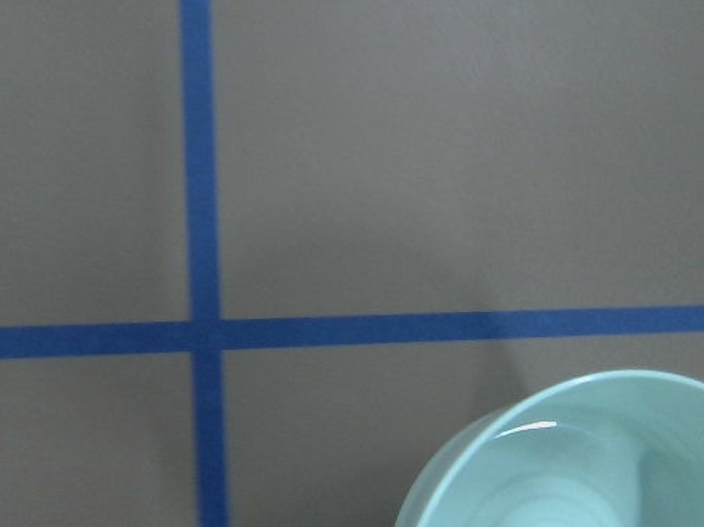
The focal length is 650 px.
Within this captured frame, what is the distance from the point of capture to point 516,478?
0.22 meters

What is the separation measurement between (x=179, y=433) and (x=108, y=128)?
4.00 inches

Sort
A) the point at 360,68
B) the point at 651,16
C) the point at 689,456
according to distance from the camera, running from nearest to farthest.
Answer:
the point at 689,456, the point at 360,68, the point at 651,16

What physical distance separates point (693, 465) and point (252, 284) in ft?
0.49

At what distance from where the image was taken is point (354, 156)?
8.96 inches

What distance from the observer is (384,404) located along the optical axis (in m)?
0.23

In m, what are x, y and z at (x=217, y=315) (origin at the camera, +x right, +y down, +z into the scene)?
(-0.045, 0.017, 0.216)

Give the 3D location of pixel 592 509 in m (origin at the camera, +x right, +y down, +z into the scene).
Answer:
(0.080, 0.082, 0.217)

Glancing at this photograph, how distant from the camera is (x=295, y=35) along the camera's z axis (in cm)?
22.5

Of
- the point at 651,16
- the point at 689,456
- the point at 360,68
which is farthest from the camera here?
the point at 651,16

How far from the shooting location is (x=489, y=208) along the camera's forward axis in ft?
0.78

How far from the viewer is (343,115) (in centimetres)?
22.7

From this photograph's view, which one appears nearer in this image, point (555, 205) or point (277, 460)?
point (277, 460)

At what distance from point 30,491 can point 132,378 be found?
0.151 ft

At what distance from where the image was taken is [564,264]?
0.793ft

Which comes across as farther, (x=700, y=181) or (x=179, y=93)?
(x=700, y=181)

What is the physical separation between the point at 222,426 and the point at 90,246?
72mm

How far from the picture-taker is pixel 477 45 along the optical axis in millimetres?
239

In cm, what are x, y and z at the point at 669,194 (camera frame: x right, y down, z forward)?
(12.2, -2.6, 25.2)

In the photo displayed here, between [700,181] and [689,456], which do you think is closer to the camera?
[689,456]

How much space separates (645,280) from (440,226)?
8.3cm

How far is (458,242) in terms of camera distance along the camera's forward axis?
0.23m

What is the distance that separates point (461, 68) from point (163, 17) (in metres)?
0.10
